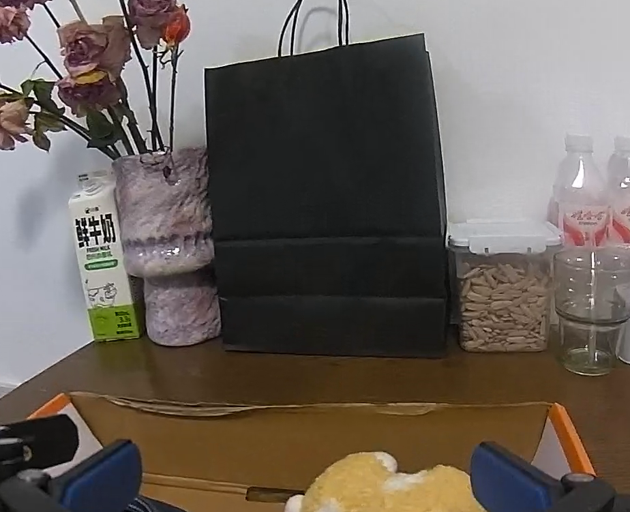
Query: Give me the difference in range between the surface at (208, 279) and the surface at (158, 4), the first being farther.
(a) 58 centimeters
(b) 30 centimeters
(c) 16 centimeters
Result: (c)
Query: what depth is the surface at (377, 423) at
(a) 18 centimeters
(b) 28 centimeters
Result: (b)
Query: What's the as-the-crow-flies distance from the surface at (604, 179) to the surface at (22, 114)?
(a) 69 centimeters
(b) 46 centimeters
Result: (a)
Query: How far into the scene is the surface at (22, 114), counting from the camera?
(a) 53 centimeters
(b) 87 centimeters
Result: (a)
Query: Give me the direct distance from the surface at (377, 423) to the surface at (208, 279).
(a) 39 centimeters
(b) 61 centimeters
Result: (a)
